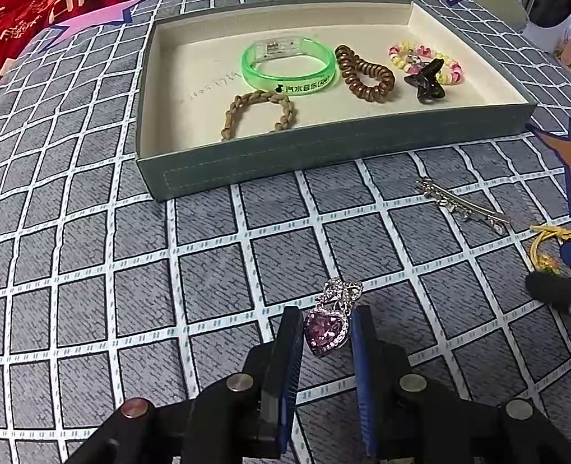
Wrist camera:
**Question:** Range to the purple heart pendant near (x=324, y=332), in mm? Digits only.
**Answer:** 120

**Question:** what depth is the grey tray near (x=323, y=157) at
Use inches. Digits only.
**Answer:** 8.0

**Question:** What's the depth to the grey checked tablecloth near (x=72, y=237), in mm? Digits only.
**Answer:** 185

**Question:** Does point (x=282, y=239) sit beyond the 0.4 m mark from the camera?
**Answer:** Nope

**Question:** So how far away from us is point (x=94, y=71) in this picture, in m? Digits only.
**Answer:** 0.292

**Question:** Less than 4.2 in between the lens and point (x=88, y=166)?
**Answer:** Nope

